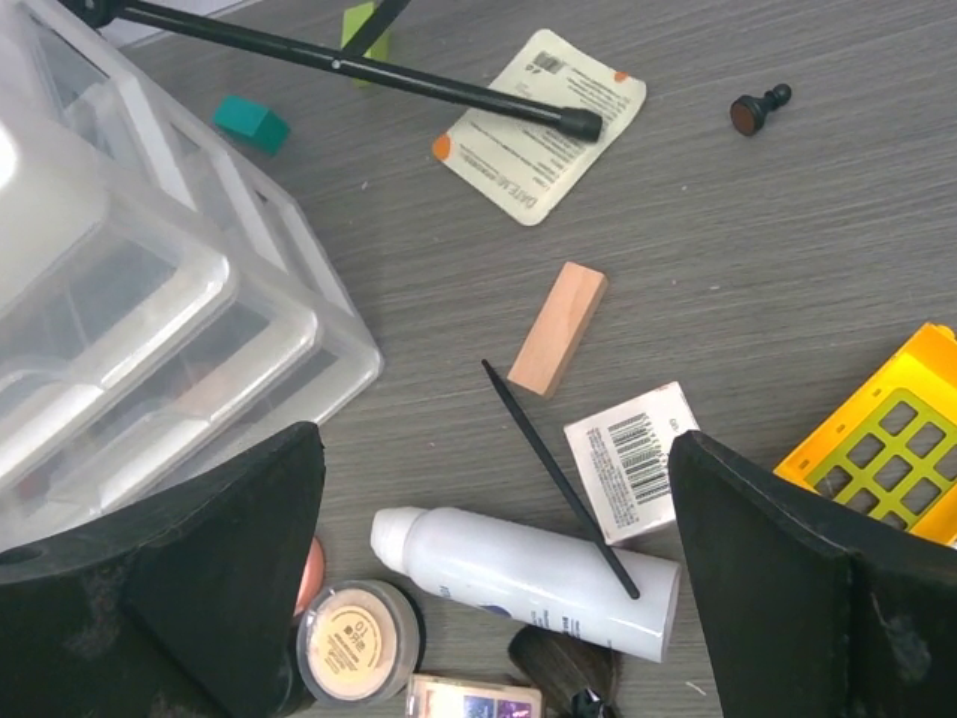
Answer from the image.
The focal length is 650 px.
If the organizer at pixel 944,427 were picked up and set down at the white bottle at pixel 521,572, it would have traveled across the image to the left.
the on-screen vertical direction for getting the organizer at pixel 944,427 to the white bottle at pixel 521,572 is down
